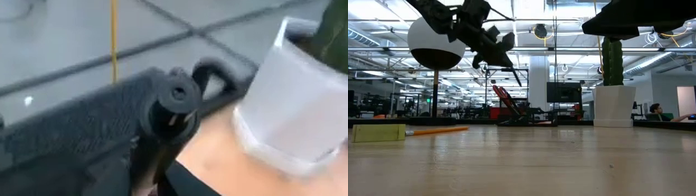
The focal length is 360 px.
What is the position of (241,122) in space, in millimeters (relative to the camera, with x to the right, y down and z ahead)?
(81, 31, 476)

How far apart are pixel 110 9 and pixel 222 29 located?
0.90 metres

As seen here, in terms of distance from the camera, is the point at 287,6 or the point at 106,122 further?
the point at 287,6

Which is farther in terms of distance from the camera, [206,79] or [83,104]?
[83,104]

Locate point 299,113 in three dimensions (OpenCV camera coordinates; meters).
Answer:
(0.128, 0.017, 0.408)

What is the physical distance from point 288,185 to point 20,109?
1.45 m

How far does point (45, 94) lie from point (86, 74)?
1.011 ft

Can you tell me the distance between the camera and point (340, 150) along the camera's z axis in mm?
526

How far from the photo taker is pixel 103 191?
8.0 centimetres

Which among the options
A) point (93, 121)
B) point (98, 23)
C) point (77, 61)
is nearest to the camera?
point (93, 121)

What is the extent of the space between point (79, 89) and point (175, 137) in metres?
1.86

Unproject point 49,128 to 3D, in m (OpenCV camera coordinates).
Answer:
(-0.278, 0.068, 0.777)

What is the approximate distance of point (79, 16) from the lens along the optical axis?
2557 mm

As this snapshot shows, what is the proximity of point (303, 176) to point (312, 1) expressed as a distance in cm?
400.4

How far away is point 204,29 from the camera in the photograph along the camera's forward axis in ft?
9.52

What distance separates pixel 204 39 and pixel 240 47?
268mm

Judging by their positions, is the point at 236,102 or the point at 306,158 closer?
the point at 306,158

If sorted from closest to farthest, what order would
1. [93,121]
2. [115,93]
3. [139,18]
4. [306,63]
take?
[306,63] < [93,121] < [115,93] < [139,18]

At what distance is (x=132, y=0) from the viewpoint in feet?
9.93

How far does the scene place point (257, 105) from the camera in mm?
449

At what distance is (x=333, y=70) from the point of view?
0.41 meters

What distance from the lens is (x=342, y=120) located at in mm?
404

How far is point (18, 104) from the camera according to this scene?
163.6 centimetres
